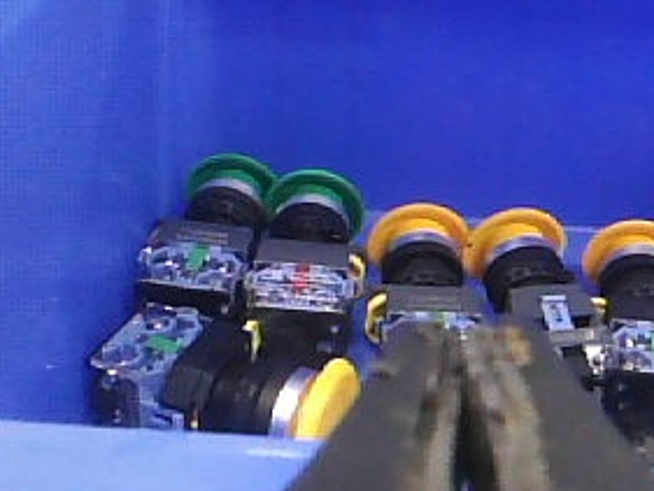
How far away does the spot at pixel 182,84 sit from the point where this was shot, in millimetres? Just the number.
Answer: 435
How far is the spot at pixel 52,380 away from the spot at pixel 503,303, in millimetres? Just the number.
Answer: 151
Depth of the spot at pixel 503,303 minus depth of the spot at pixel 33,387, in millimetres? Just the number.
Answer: 73
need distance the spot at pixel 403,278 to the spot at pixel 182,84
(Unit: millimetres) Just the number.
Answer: 112
